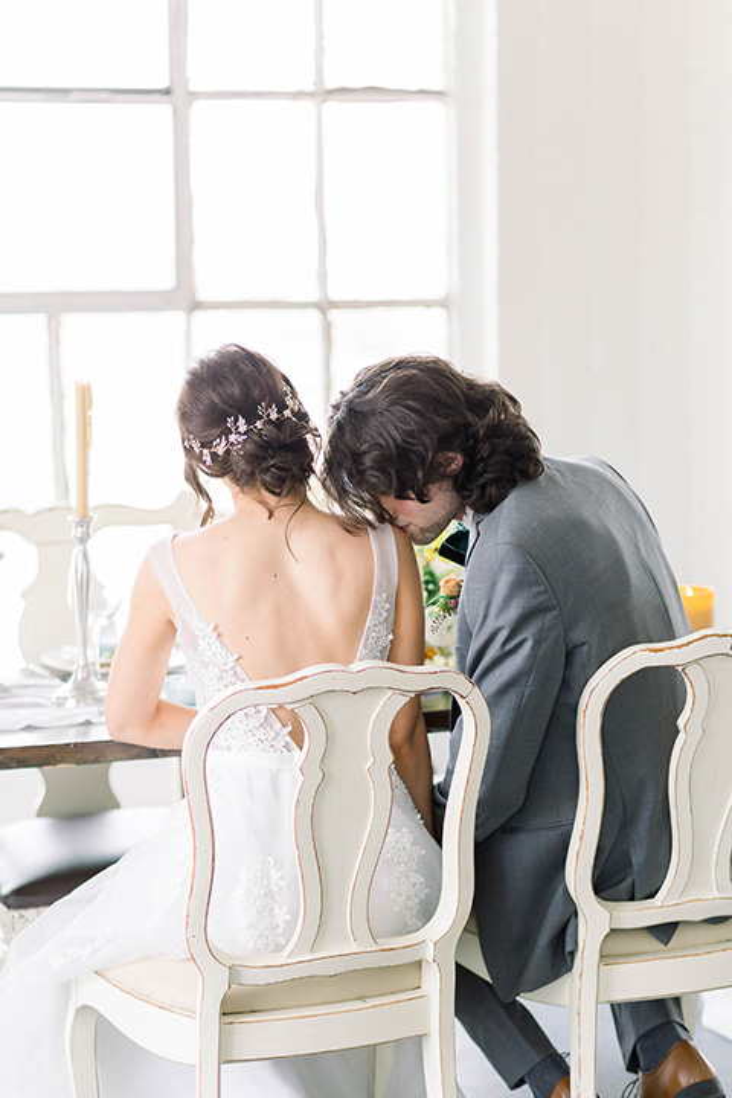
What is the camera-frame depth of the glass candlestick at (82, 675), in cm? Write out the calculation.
Opposite edges: (90, 520), (71, 710)
Real span across the line of sight ≈ 32.0 cm
Apparent span = √((90 - 71)² + (710 - 520)²) = 191 px
Focal length ≈ 2290 px
Depth = focal length · real span / apparent span = 2290 · 32.0 / 191 = 383.7 cm
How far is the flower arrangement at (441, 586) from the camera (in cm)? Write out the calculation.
Opposite edges: (455, 522), (441, 666)
Real span across the line of sight ≈ 24.6 cm
Apparent span = √((455 - 441)² + (666 - 522)²) = 145 px
Depth = focal length · real span / apparent span = 2290 · 24.6 / 145 = 388.5 cm
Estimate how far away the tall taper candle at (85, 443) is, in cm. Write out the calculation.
Opposite edges: (84, 383), (83, 520)
Real span across the line of sight ≈ 22.5 cm
Apparent span = √((84 - 83)² + (520 - 383)²) = 137 px
Depth = focal length · real span / apparent span = 2290 · 22.5 / 137 = 376.1 cm
